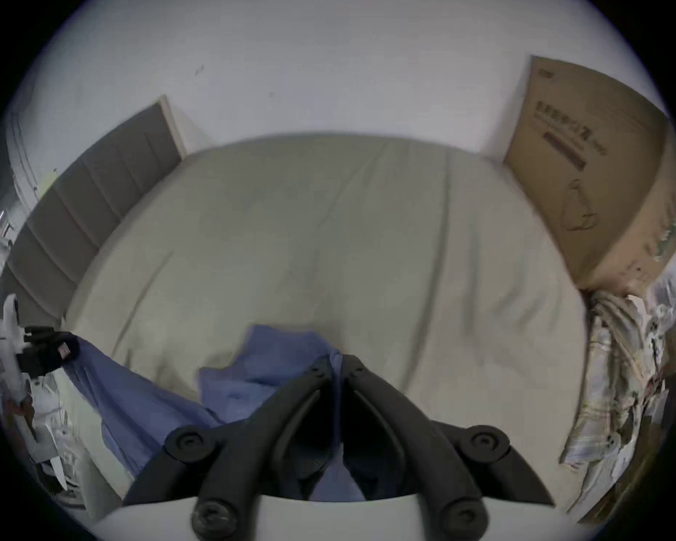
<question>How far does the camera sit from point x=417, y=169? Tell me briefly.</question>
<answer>Estimated at 521 mm.</answer>
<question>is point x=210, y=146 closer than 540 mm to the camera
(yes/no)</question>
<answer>no</answer>
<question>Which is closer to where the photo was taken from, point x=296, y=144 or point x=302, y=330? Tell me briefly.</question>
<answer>That would be point x=302, y=330.</answer>
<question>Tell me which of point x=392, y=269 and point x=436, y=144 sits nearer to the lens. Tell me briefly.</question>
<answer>Point x=392, y=269 is the nearer one.</answer>
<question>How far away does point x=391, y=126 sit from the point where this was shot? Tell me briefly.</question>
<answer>Roughly 625 mm from the viewpoint.</answer>
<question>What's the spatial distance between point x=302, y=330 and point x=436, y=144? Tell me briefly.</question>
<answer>About 786 mm.</answer>
